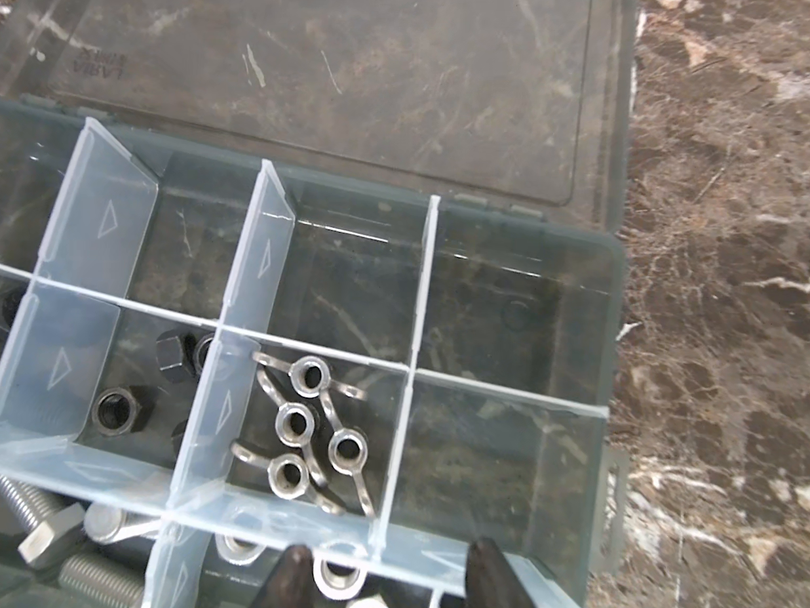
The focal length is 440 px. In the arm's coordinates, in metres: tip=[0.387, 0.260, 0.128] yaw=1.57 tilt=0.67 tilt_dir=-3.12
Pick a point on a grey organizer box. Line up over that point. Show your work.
Grey organizer box: pixel (454, 305)
Where the gripper would land: (389, 509)
Offset right in the picture ~ 0.032 m
Offset up in the picture ~ 0.079 m
Picture right, in the arm's axes = (cos(yaw), sin(yaw)) = (cos(1.57), sin(1.57)) = (0.001, 1.000)
Picture up, in the arm's axes = (-sin(yaw), cos(yaw)) = (-1.000, 0.001)
Move = offset right * picture right + offset up * picture up = 0.032 * (0.001, 1.000) + 0.079 * (-1.000, 0.001) = (-0.079, 0.032) m
New position = tip + move = (0.387, 0.260) + (-0.079, 0.032) = (0.308, 0.292) m
Length of the move = sqrt((-0.079)**2 + 0.032**2) = 0.085 m
Lined up before moving (within 0.02 m)? 0.085 >= 0.02, so no
